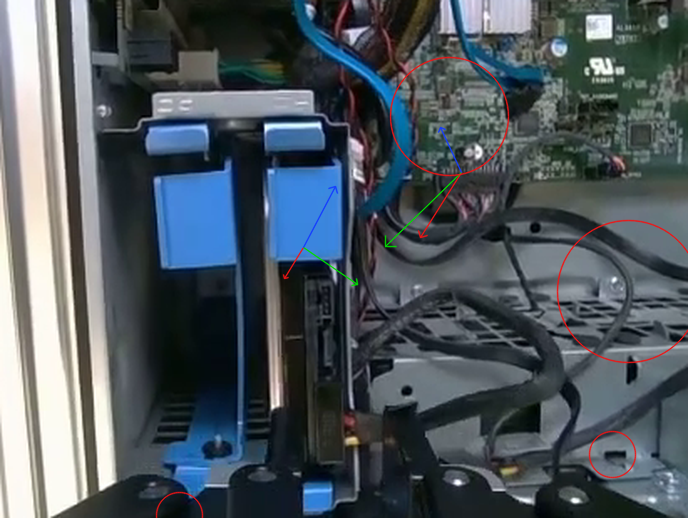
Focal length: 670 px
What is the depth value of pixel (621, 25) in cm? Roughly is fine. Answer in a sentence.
The scene depth at pixel (621, 25) is 33 centimetres.

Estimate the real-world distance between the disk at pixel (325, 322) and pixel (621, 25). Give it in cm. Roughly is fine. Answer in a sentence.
The distance from the disk at pixel (325, 322) to pixel (621, 25) is 24 centimetres.

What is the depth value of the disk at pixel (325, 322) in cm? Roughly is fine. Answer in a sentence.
From the viewpoint of this photo, the disk at pixel (325, 322) is 19 centimetres away.

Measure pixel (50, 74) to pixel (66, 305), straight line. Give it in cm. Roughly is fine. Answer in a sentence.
The segment joining pixel (50, 74) and pixel (66, 305) has a length of 11 centimetres.

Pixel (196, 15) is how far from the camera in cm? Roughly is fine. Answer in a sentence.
Pixel (196, 15) is at a depth of 29 centimetres.

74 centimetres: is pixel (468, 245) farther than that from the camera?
no

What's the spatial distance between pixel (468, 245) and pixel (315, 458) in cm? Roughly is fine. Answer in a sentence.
The distance from pixel (468, 245) to pixel (315, 458) is 17 centimetres.

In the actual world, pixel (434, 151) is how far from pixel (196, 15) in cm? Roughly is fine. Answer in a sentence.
The 3D distance between pixel (434, 151) and pixel (196, 15) comes to 13 centimetres.

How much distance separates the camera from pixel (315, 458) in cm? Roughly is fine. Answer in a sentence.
From the lens, pixel (315, 458) is about 19 centimetres away.

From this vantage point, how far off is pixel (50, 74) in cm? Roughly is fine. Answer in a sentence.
Along the camera's viewing axis, pixel (50, 74) is 31 centimetres out.

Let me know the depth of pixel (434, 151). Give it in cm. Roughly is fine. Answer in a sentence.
From the lens, pixel (434, 151) is about 32 centimetres away.

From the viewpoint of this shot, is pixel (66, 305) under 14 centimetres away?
no

